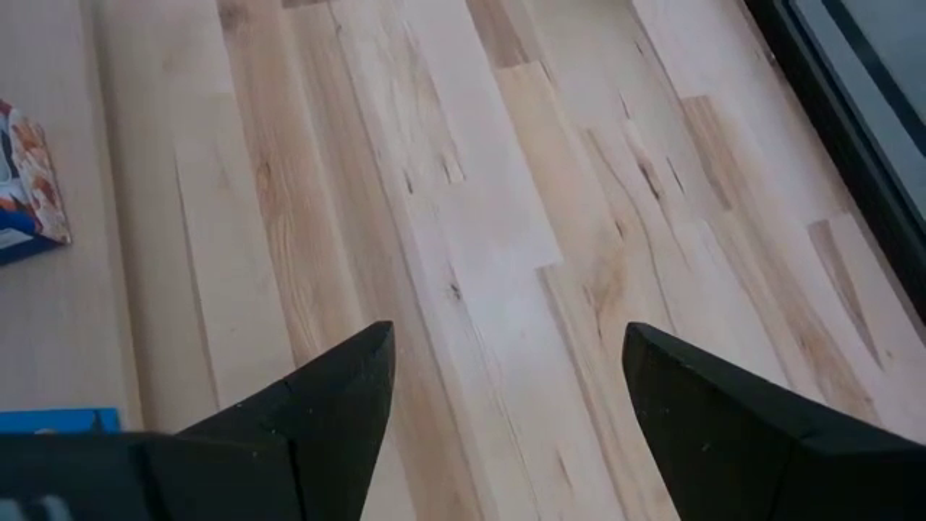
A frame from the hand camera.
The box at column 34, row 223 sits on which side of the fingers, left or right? left
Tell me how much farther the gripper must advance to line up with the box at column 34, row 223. 10.7 centimeters
